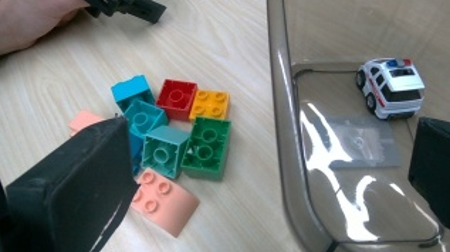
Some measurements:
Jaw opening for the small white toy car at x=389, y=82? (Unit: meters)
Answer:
0.057 meters
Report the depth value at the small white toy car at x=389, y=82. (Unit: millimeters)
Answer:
260 millimeters
